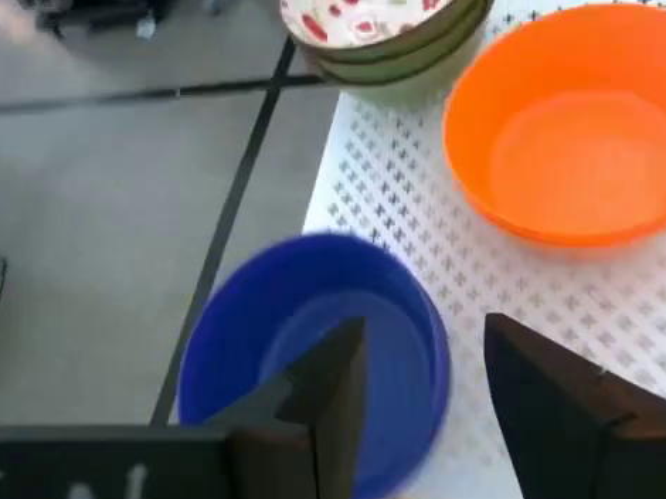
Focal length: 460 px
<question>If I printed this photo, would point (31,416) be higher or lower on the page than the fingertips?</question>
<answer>Lower</answer>
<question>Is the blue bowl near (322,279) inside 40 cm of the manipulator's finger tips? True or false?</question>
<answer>True</answer>
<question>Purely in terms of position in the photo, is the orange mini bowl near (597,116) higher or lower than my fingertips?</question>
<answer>Higher</answer>
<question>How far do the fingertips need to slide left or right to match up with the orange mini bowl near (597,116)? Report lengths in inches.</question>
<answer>Right 3.9 in</answer>
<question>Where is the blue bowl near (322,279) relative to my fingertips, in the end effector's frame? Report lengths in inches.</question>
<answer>Left 1.8 in, down 1.6 in and forward 5.2 in</answer>
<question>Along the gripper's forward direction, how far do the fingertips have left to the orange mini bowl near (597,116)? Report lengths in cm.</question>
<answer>Approximately 15.5 cm</answer>
